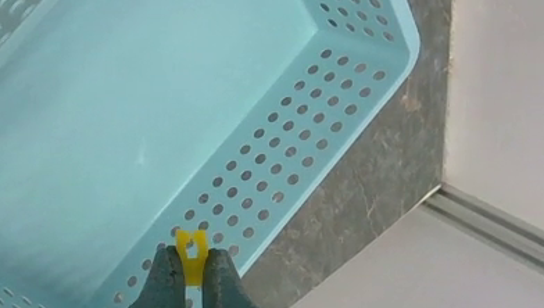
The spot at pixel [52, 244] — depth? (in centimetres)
36.1 centimetres
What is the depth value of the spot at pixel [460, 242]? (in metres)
0.674 metres
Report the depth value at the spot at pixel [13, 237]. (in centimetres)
34.0 centimetres
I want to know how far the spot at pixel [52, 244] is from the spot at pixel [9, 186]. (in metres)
0.053 metres
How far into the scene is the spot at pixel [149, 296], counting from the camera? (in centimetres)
10.4 centimetres
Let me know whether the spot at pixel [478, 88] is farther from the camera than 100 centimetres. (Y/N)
N
